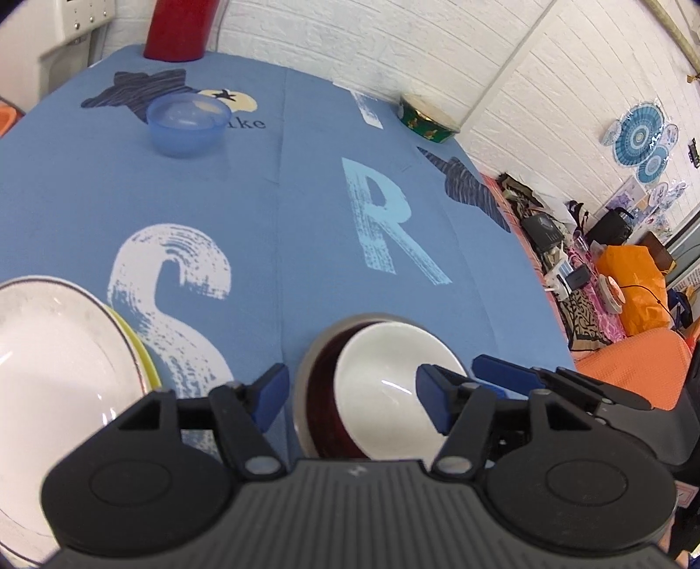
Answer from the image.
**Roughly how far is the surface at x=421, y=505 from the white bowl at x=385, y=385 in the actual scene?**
0.189 m

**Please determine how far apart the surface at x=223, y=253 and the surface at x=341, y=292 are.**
0.111 m

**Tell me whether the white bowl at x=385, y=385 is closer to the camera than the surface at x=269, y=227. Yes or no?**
Yes

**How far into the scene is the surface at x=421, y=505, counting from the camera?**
0.048 m

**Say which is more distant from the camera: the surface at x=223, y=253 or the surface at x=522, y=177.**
The surface at x=522, y=177

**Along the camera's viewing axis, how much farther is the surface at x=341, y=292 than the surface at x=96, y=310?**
0.148 m

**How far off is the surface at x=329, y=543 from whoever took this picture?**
0.040 m

